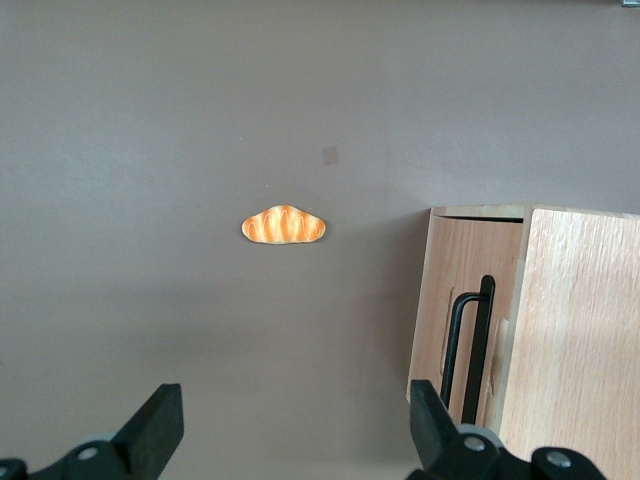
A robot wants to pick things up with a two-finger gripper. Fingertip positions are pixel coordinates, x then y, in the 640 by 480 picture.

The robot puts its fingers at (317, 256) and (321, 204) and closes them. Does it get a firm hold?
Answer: No

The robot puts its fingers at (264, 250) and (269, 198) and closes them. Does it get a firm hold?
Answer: Yes

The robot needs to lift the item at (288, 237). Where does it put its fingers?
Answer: [[284, 201], [284, 248]]

